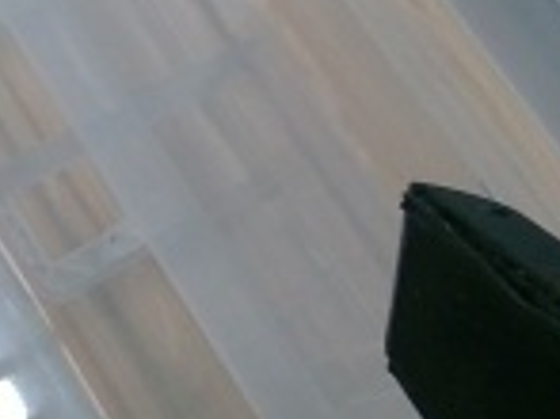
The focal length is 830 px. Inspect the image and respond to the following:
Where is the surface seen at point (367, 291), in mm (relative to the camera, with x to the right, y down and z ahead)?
(34, 34, 370)

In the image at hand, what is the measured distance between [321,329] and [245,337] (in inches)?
1.36

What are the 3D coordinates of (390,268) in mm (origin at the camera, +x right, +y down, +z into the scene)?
(44, 25, 379)

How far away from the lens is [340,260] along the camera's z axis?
369 millimetres

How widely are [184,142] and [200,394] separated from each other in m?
0.105

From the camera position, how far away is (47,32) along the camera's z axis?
34.1cm

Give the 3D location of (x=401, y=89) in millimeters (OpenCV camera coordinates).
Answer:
(55, -57, 418)

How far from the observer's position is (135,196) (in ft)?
1.099

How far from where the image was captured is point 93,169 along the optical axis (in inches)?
13.00

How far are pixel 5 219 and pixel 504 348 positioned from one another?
25.2 cm

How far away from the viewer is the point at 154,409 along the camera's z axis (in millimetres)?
310

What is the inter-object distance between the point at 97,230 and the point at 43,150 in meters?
0.039

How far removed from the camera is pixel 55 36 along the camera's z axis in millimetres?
343

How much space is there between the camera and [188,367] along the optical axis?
32.2 centimetres

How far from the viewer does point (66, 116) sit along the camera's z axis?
332mm

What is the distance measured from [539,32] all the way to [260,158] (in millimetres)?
187

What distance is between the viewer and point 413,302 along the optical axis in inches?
4.14
